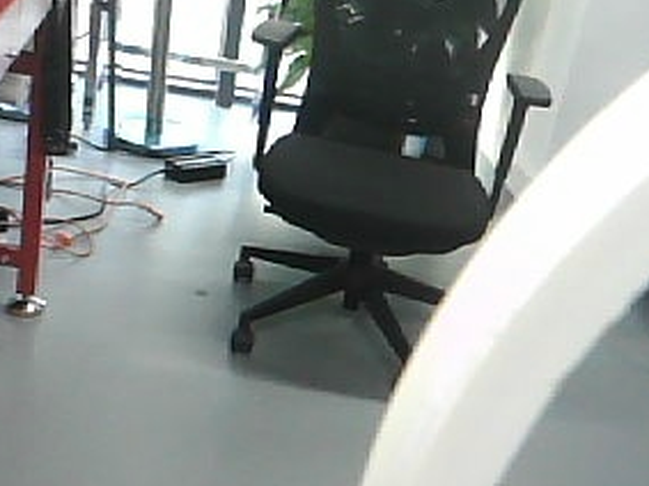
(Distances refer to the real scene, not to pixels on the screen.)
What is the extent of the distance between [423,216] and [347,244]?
0.161 metres

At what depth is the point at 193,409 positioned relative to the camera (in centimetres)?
215.5

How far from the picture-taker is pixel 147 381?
221.7 cm

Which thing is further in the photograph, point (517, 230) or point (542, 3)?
point (542, 3)

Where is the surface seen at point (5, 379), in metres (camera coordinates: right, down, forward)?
(-0.599, 0.258, 2.142)

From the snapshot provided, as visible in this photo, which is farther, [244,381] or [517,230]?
[244,381]

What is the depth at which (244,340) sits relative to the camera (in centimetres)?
236.1

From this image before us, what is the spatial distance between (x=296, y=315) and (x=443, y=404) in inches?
99.26

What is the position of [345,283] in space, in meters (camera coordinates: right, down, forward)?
(0.045, 0.088, 2.482)

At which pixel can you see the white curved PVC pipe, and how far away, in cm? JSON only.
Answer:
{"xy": [569, 246], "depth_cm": 7.9}

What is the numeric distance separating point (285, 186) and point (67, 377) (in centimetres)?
56.0

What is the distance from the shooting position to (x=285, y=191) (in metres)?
2.237

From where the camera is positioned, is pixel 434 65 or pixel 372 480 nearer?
pixel 372 480

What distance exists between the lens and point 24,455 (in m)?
1.935

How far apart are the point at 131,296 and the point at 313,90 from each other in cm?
61.7

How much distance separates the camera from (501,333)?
7.9 cm

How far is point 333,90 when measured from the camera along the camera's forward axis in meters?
2.564

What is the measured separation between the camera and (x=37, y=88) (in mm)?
2207
